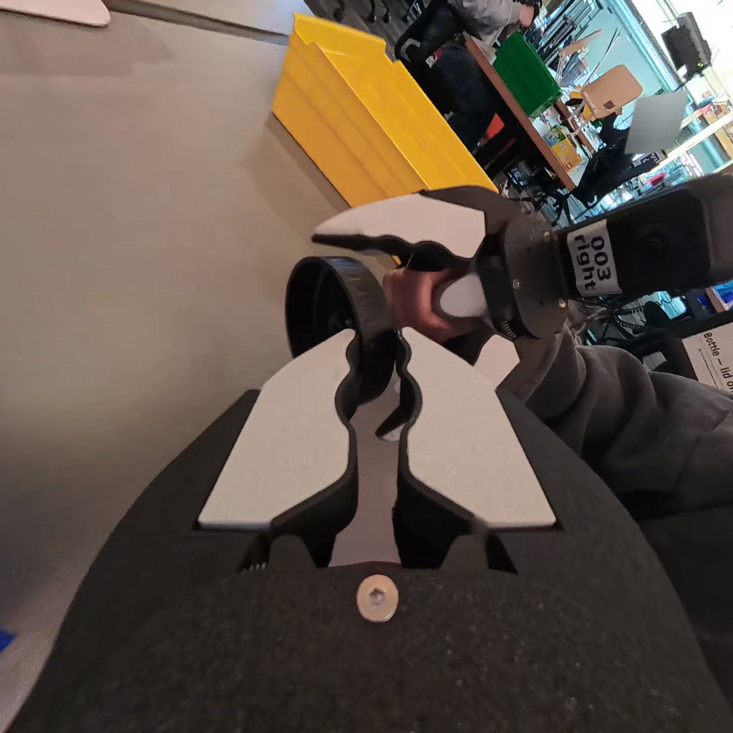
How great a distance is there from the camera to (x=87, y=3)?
0.331m

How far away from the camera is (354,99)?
14.41 inches

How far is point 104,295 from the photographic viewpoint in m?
0.243

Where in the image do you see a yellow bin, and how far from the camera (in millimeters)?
[372,126], 372 millimeters

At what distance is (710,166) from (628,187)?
165.0 cm

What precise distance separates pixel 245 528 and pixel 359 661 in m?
0.030

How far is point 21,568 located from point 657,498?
1.558ft

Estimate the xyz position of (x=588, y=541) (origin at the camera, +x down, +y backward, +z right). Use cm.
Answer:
(3.0, -5.8, 3.9)

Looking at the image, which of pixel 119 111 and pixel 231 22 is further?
pixel 231 22

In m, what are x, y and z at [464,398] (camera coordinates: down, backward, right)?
(0.008, -0.091, 0.027)

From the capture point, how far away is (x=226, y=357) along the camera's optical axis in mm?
274

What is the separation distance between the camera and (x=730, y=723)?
0.040 m

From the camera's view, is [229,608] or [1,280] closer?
[229,608]

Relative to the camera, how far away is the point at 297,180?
1.354ft

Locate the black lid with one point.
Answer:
(341, 303)

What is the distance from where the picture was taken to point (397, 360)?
124mm

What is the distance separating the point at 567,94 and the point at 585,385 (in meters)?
3.137

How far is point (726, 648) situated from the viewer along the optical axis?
23.5 cm

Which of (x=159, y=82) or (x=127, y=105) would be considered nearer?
(x=127, y=105)
